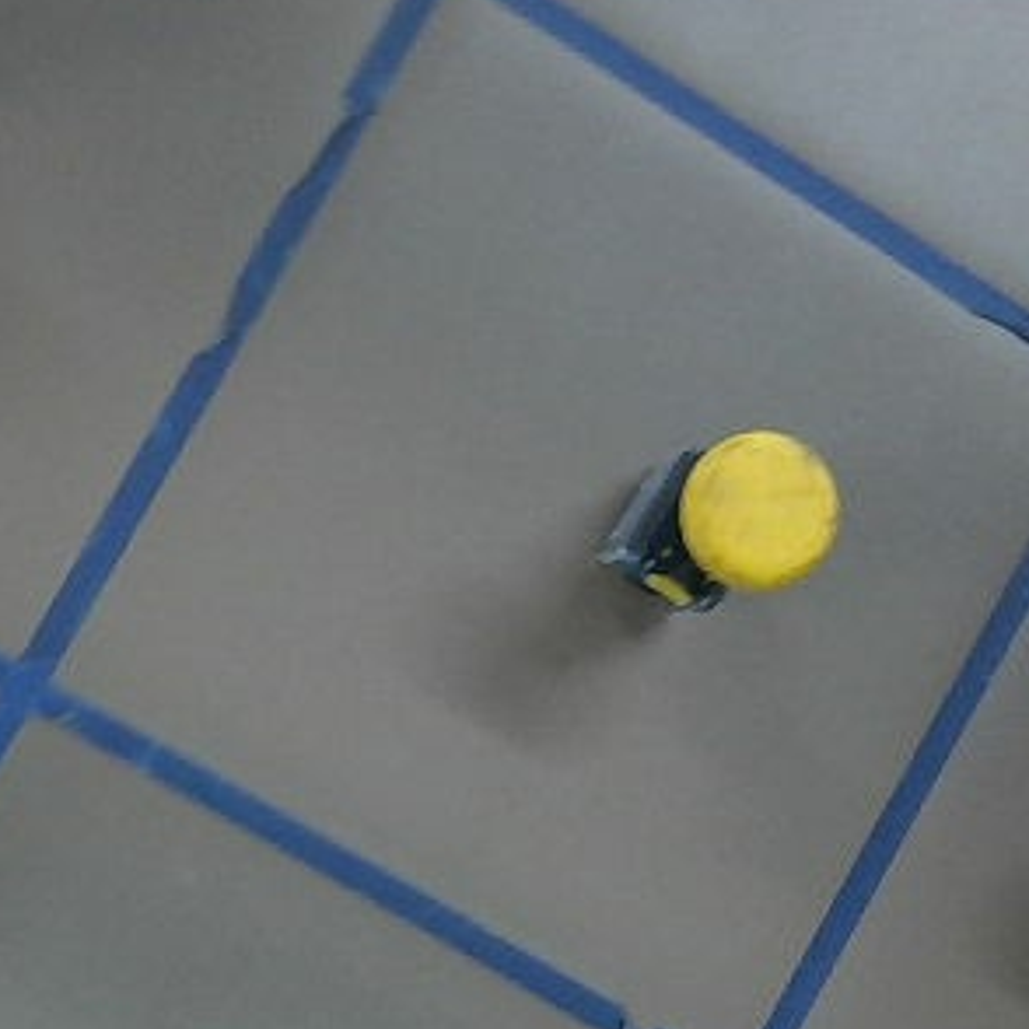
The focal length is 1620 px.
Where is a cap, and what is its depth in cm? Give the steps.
Pixel: (761, 505)
Edges: (680, 511), (838, 511)
Size in the image = 838 - 680 = 158 px
Actual size ≈ 3.8 cm
Depth = focal length × actual size / size in the image = 1620 × 3.8 / 158 = 39.0 cm
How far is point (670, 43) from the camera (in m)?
0.46
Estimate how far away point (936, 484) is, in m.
0.47
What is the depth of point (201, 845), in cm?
44.6
